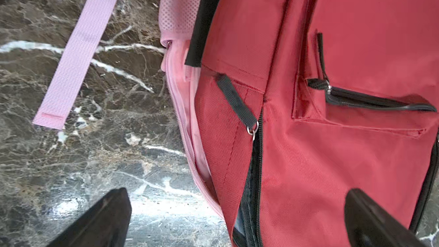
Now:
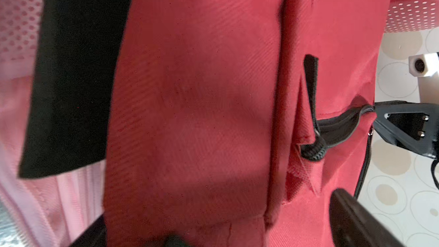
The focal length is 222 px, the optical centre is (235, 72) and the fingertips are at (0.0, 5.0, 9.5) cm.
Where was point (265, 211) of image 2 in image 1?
[264, 92]
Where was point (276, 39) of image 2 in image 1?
[277, 17]
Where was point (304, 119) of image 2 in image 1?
[309, 64]
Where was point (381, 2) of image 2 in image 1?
[437, 8]
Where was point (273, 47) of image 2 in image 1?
[275, 20]
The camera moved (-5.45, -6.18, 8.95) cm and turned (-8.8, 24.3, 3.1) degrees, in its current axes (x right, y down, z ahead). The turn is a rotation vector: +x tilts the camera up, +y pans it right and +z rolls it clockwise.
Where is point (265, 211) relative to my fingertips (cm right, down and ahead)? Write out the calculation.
Same point in image 1: (264, 92)
Lens distortion: small
Without the rotation = (264, 92) rotated by (8.8, -24.3, -3.1) degrees = (168, 58)
Parallax in y = 58 − 211 = -153 px
Pixels from centre = 58 − 72 = -14 px
Depth = (focal length × move down − pixels from centre × move ahead) ÷ parallax = (222 × (-6.18) − (-14) × 8.95) ÷ (-153) = (-1371.96 − (-125.3)) ÷ (-153) = -1246.66 ÷ (-153) = 8.1 cm
Right of the camera ≈ 1.1 cm
Down from the camera ≈ 4.7 cm
Offset = (right, down, depth) − fingertips = (1.1, 4.7, 8.1) − (0.0, 5.0, 9.5) = (1.1, -0.3, -1.4) cm
Between the fingers? yes
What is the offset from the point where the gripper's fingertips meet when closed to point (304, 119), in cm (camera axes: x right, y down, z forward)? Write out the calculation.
Same point in image 1: (309, 64)
Lens distortion: small
Without the rotation = (309, 64) rotated by (8.8, -24.3, -3.1) degrees = (211, 29)
Parallax in x = 211 − 304 = -93 px
Pixels from centre = 211 − 235 = -24 px
Depth = (focal length × move right − pixels from centre × move ahead) ÷ parallax = (222 × (-5.45) − (-24) × 8.95) ÷ (-93) = (-1209.9 − (-214.8)) ÷ (-93) = -995.1 ÷ (-93) = 10.7 cm
Right of the camera ≈ 3.3 cm
Down from the camera ≈ 2.1 cm
Offset = (right, down, depth) − fingertips = (3.3, 2.1, 10.7) − (0.0, 5.0, 9.5) = (3.3, -2.9, 1.2) cm
Between the fingers? no
